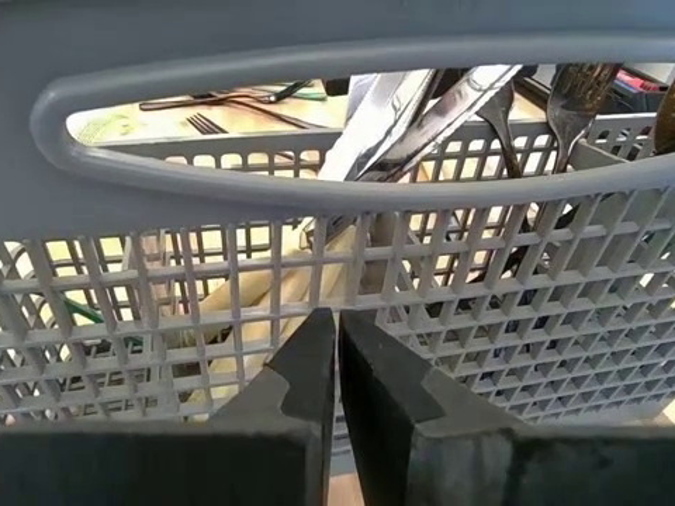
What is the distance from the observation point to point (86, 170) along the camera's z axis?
0.084 m

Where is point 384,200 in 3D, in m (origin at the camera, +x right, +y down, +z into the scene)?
(0.010, -0.012, 0.104)

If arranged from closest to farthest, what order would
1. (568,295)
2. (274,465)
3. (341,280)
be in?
(274,465) < (341,280) < (568,295)

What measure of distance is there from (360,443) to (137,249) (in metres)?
0.066

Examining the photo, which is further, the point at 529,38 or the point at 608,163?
the point at 608,163

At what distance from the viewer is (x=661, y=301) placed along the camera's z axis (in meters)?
0.184

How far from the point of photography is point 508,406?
20.2 cm

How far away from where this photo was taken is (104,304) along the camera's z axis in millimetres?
113

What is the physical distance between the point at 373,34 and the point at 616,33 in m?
0.054

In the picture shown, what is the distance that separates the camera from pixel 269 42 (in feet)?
0.267

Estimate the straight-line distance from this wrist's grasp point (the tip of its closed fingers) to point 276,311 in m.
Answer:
0.026

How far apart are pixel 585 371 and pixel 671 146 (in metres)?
0.092

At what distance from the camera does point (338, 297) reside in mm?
137

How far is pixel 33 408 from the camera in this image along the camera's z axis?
0.132m

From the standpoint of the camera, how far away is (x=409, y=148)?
136 millimetres

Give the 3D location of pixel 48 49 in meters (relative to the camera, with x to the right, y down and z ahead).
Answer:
(-0.048, -0.034, 0.071)

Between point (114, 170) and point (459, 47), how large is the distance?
7.1cm

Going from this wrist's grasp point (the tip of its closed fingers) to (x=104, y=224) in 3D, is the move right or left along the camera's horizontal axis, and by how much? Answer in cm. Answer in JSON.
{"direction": "left", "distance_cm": 5.1}

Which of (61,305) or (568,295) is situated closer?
(61,305)

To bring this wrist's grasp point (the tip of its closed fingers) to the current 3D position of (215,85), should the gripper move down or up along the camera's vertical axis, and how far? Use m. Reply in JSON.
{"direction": "up", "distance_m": 0.049}

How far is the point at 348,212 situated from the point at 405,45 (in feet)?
0.120

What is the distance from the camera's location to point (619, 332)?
18.7 centimetres

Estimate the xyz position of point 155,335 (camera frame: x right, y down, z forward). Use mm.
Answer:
(-52, 24, 126)

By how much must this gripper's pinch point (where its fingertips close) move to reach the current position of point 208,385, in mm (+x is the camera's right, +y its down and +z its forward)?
(-41, 24, 32)

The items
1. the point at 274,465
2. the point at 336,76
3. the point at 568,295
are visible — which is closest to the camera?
the point at 274,465

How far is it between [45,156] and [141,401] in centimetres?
9.1

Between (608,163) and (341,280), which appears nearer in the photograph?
(341,280)
